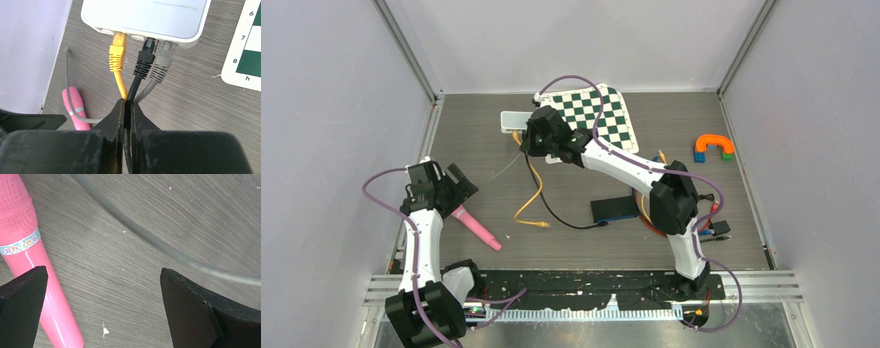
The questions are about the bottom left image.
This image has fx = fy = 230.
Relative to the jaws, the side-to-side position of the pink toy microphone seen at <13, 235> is 7 centimeters to the left.
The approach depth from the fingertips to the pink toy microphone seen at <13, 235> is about 3 centimeters.
